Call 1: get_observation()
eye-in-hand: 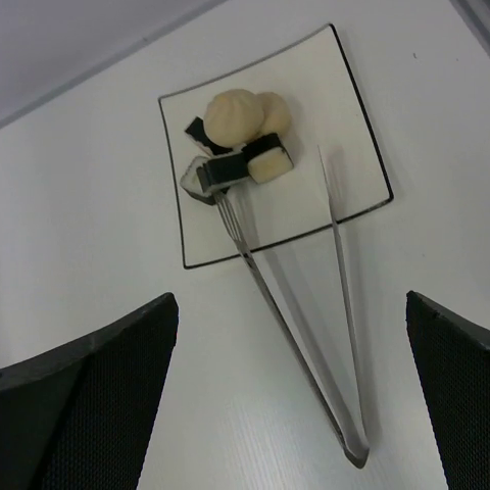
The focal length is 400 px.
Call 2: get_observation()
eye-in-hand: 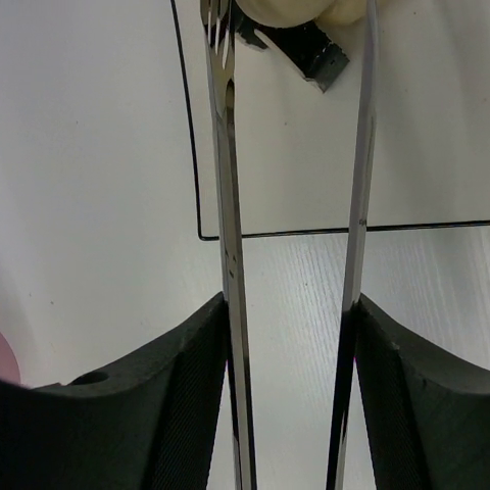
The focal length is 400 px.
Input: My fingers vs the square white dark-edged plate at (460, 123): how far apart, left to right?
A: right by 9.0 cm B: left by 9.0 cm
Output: A: right by 9.0 cm
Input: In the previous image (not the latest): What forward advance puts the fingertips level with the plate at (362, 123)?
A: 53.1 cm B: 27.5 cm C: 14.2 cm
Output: B: 27.5 cm
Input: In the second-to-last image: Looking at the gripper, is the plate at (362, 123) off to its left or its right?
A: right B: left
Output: A: right
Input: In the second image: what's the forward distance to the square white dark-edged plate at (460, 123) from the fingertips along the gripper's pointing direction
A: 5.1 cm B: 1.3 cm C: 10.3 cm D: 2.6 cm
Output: C: 10.3 cm
